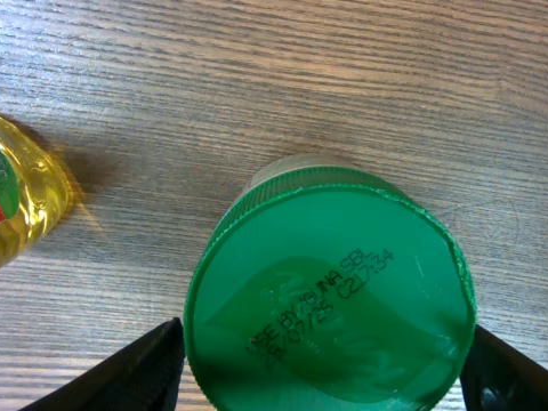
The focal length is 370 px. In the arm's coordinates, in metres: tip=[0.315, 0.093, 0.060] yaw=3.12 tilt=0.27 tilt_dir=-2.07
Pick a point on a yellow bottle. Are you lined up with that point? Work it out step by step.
Yellow bottle: at (16, 193)
Going straight down, the gripper lands at: (319, 340)
Error right in the image ≈ -0.097 m
Error up in the image ≈ 0.032 m
Image right, in the arm's axes = (cos(yaw), sin(yaw)) = (cos(3.12), sin(3.12)) = (-1.000, 0.022)
Image up, in the arm's axes = (-sin(yaw), cos(yaw)) = (-0.022, -1.000)
Move = error right * image right + error up * image up = -0.097 * (-1.000, 0.022) + 0.032 * (-0.022, -1.000) = (0.096, -0.034) m
Target = tip + move = (0.315, 0.093) + (0.096, -0.034) = (0.411, 0.059) m
Distance to move = sqrt(0.096^2 + (-0.034)^2) = 0.102 m
Lined up (within 0.02 m)? 0.102 >= 0.02, so no
